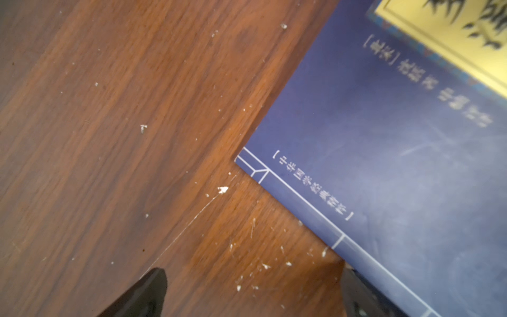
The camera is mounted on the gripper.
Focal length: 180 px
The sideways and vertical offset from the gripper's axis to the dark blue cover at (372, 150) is 61 mm to the right and 54 mm up.
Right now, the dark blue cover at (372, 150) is 84 mm from the gripper tips.
